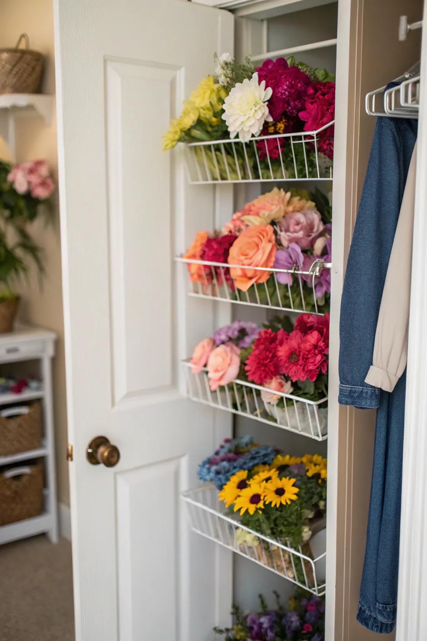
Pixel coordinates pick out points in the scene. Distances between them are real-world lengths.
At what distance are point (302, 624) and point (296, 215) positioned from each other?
122cm

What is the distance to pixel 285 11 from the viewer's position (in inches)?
66.1

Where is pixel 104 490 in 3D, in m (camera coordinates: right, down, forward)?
(-0.28, 0.43, 1.61)

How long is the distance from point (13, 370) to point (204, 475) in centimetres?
202

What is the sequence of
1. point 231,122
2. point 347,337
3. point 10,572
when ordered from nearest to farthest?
point 347,337
point 231,122
point 10,572

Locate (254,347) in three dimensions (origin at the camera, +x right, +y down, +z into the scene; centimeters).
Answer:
(10, 7, 153)

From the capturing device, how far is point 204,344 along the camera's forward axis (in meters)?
1.69

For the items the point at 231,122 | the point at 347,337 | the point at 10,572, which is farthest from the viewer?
the point at 10,572

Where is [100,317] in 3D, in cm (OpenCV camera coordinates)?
(-28, -1, 155)

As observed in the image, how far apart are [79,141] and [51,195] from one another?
1.70 metres

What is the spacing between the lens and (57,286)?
309cm

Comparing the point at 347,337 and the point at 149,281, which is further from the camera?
the point at 149,281

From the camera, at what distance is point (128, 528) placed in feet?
5.47

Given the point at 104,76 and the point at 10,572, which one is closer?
the point at 104,76

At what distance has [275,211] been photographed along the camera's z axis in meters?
1.55

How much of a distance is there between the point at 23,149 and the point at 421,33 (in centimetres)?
232

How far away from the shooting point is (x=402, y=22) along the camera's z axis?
1.16 m

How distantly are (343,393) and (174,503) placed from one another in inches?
29.9

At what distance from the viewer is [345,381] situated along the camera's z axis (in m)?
1.22

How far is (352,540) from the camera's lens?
1396 mm

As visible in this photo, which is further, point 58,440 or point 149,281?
point 58,440

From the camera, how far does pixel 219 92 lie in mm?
1560

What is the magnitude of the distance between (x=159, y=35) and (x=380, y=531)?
4.16ft
